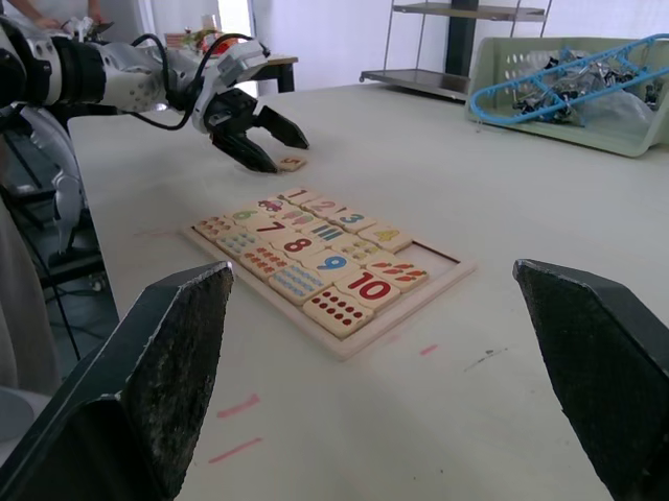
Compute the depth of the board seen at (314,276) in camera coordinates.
~26.7 centimetres
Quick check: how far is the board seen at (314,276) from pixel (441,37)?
~99.3 centimetres
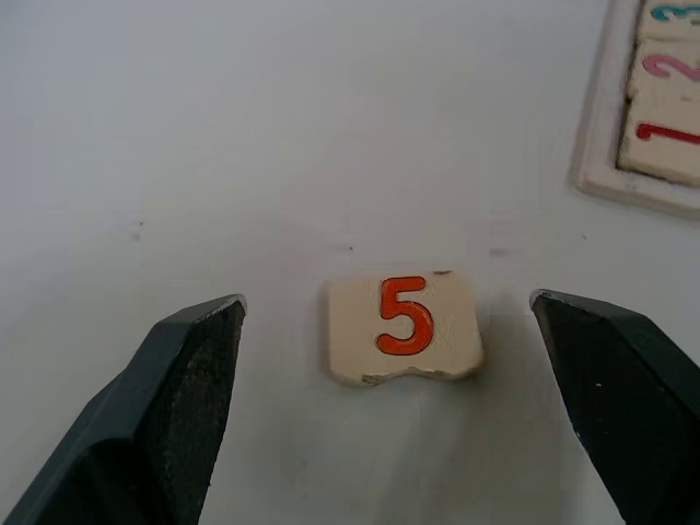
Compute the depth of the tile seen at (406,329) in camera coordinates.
~10.1 centimetres
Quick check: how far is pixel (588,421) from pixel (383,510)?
~4.3 centimetres
